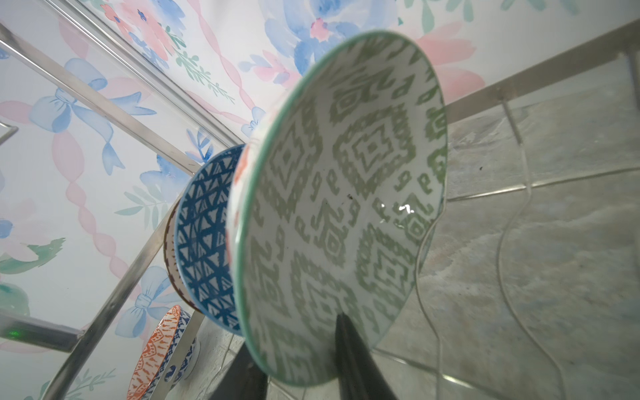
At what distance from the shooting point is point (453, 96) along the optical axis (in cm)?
21.5

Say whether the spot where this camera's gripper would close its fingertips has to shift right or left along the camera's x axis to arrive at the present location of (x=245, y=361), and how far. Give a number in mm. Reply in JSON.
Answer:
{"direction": "left", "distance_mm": 17}

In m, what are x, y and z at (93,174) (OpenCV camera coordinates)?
(-0.415, -0.049, 0.444)

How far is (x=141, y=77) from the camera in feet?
1.551

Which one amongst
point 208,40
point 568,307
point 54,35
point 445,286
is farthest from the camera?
point 54,35

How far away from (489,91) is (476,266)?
148 millimetres

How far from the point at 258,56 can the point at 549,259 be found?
1.128 ft

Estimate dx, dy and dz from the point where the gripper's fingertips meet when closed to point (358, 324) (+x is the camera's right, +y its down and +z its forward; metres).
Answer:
(0.028, 0.006, 0.014)

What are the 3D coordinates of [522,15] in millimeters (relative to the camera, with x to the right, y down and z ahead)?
(148, -116, 151)

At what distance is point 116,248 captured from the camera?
46.3 cm

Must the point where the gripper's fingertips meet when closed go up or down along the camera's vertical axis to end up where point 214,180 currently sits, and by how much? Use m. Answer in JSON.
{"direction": "up", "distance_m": 0.061}

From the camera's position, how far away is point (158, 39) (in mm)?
391

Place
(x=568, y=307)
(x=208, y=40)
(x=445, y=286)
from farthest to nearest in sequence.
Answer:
(x=208, y=40), (x=445, y=286), (x=568, y=307)

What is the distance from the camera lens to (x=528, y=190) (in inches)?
5.59

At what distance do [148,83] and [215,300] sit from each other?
1.772ft

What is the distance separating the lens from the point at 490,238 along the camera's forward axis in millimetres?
144

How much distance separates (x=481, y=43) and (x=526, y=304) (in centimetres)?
17.5

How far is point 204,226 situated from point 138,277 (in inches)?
5.04

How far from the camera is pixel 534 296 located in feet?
0.382

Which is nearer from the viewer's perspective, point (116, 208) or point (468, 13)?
point (468, 13)

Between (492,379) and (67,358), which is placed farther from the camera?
(67,358)

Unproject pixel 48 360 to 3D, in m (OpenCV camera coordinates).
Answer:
(-0.469, 0.277, 0.411)

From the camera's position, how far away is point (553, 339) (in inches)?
4.12

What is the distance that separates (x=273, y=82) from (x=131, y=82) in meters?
0.359

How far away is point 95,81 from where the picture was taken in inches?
17.52

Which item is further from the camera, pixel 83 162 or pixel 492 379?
pixel 83 162

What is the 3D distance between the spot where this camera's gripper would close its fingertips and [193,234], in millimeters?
71
